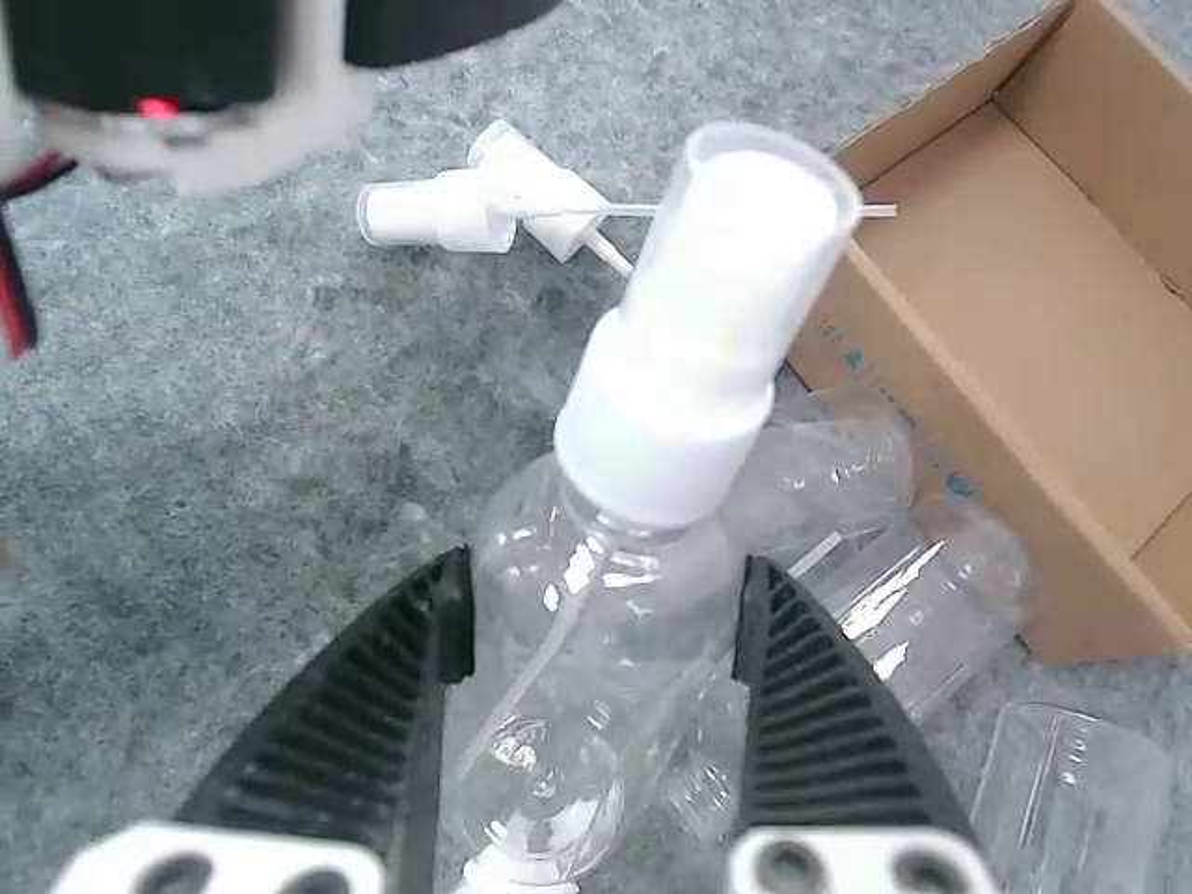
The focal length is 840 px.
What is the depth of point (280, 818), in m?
0.082
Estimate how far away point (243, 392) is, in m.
0.233
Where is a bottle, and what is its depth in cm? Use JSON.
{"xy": [606, 559], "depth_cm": 12.0}
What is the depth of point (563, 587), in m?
0.124
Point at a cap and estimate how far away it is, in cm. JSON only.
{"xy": [444, 209], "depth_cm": 23.3}
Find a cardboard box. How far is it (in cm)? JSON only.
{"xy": [1015, 311], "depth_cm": 29.1}
